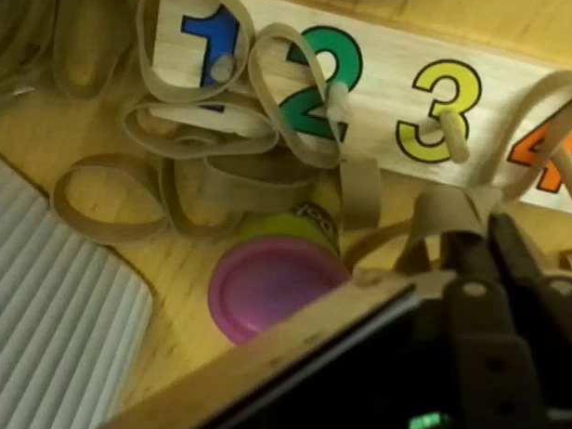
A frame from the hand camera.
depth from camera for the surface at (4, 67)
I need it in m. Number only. 0.214
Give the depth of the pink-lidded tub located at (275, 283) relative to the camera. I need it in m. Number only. 0.240
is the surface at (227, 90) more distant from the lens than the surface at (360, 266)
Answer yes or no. No
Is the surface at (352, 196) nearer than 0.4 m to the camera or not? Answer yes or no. Yes
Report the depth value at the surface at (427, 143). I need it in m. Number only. 0.253
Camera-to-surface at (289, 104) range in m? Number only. 0.249
